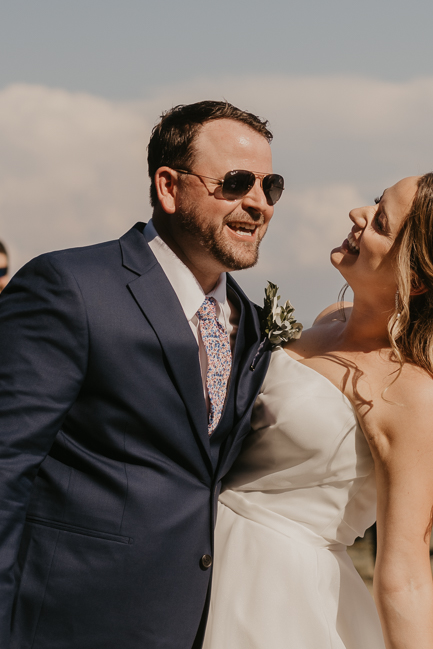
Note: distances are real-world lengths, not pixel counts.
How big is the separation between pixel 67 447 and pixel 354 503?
87 centimetres

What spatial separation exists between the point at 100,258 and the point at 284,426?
704 mm

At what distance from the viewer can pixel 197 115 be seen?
2.72 metres

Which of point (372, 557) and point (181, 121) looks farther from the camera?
point (372, 557)

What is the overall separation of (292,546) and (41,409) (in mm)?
833

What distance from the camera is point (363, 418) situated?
2.72 metres

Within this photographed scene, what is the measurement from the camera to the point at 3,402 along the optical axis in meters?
2.31

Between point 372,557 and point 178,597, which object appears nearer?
point 178,597

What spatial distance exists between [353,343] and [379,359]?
16 centimetres

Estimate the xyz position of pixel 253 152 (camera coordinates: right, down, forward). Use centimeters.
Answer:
(10, -48, 270)

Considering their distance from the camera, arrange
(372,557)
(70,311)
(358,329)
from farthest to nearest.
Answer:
1. (372,557)
2. (358,329)
3. (70,311)

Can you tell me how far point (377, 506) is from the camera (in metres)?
2.63

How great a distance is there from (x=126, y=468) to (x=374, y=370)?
0.83m

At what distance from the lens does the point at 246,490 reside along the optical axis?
283cm

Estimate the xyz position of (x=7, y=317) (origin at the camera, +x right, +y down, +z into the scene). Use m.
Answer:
(-0.50, -0.02, 2.39)

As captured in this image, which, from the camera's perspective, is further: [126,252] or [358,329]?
[358,329]

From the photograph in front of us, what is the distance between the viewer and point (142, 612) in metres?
2.42

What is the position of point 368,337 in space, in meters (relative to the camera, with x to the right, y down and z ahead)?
(0.47, 0.04, 3.00)

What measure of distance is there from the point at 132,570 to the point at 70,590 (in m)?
0.15

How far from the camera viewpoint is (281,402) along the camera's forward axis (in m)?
2.79

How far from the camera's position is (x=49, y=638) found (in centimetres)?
238

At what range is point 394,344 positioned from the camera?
2.82 meters

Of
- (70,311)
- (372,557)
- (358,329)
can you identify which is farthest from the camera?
(372,557)
